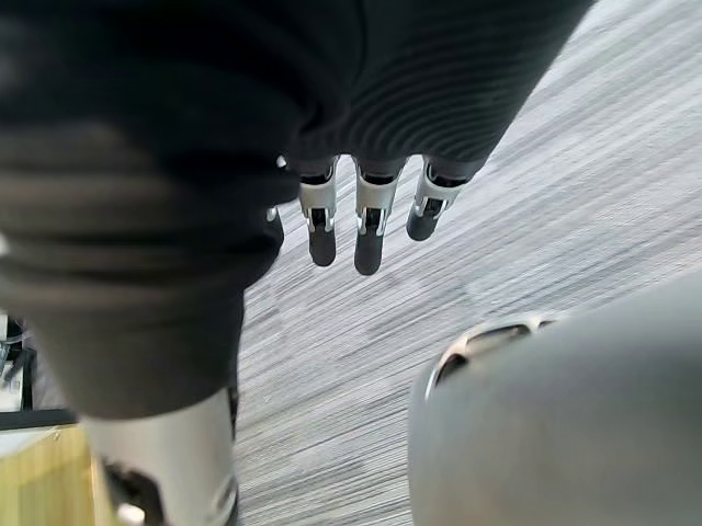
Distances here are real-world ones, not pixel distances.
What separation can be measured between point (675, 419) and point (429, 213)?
0.110 meters

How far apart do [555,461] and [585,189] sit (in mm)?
527

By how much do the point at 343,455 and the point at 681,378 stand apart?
566 millimetres

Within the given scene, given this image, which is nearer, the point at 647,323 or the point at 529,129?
the point at 647,323

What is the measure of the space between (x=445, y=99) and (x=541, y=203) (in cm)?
56.2

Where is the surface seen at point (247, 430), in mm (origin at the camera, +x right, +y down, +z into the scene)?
(-200, 330, 700)

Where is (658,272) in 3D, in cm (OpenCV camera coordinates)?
(42.7, -0.4, 43.6)

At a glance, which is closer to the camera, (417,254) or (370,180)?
(370,180)

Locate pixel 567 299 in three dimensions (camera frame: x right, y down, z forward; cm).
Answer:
(33.1, 3.6, 47.8)

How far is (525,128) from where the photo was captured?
55.9 centimetres

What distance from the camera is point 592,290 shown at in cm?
46.6

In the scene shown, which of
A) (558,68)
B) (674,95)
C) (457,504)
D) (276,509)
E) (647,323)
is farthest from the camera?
(276,509)

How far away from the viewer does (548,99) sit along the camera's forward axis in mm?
551

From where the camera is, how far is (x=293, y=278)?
2.395ft

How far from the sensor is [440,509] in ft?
0.429

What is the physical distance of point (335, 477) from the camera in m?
0.588

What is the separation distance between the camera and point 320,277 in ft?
2.285

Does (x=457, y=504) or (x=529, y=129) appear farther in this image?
(x=529, y=129)

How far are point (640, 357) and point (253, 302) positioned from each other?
2.353 feet

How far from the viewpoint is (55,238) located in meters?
0.043

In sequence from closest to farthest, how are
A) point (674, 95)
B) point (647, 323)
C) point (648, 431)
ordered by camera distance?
point (648, 431) < point (647, 323) < point (674, 95)

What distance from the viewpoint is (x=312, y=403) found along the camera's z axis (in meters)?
0.642

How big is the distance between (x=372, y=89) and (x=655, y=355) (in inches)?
6.29
